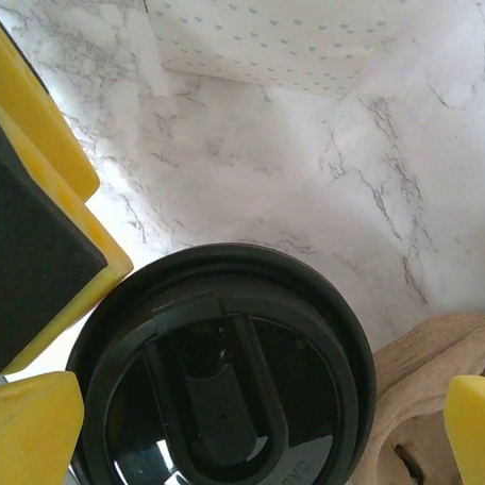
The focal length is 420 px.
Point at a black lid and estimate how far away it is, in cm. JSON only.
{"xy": [222, 365], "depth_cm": 11.5}
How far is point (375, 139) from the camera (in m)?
0.251
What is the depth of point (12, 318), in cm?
8.2
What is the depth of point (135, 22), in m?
0.252
